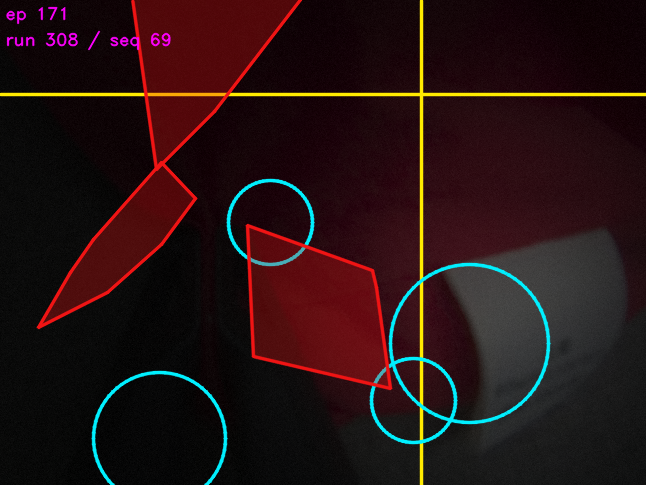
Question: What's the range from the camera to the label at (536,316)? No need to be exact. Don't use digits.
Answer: Three inches.

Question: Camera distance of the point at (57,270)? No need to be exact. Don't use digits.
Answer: Three inches.

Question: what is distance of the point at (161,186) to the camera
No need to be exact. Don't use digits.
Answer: Four inches.

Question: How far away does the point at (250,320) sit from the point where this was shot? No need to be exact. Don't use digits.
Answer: Three inches.

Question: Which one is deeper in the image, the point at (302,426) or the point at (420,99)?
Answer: The point at (420,99).

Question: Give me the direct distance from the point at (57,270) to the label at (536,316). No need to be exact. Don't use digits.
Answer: Three inches.

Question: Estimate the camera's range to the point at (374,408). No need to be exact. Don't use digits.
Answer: Four inches.

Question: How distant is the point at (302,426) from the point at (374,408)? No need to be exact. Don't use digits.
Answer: One inch.

